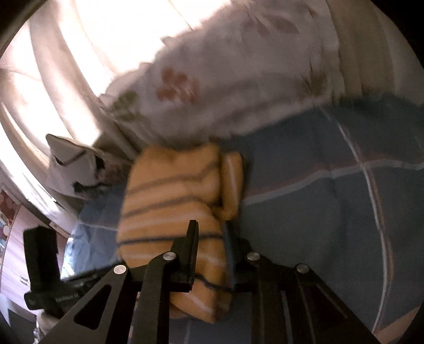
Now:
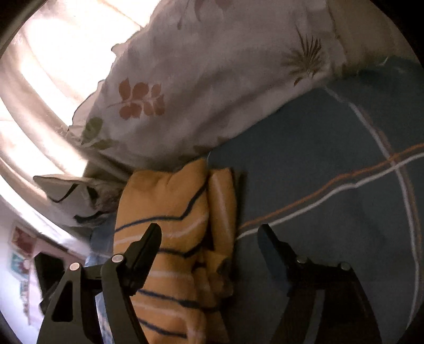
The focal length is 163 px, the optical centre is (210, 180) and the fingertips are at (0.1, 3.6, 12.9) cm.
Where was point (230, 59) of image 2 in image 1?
[257, 74]
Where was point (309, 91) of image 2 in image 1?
[310, 110]
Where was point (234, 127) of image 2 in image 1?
[246, 128]
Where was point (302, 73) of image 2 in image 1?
[306, 95]
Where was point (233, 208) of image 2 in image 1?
[240, 180]
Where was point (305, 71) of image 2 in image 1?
[309, 93]
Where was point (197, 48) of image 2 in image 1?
[236, 59]
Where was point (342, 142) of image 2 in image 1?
[326, 148]
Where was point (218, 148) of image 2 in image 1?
[229, 141]
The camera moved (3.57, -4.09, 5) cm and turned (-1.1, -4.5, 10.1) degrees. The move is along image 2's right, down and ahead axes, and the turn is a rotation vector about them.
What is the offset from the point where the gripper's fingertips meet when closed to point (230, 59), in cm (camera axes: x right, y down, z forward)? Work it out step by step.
Same point in image 1: (257, 74)
Lens distortion: too large to triangulate
Depth by eye ≈ 15.2 cm
Right of the camera ≈ 2.3 cm
Down from the camera ≈ -14.3 cm
From the fingertips = (right, down, depth) − fingertips = (2.3, -14.3, 15.2) − (0.1, 3.6, 12.9) = (2.2, -17.9, 2.3) cm
Between the fingers? no
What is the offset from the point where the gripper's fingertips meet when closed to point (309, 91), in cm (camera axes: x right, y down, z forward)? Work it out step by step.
Same point in image 1: (310, 110)
Lens distortion: too large to triangulate
Depth by eye ≈ 18.1 cm
Right of the camera ≈ 14.7 cm
Down from the camera ≈ -13.3 cm
From the fingertips = (right, down, depth) − fingertips = (14.7, -13.3, 18.1) − (0.1, 3.6, 12.9) = (14.6, -16.9, 5.2) cm
Between the fingers? no
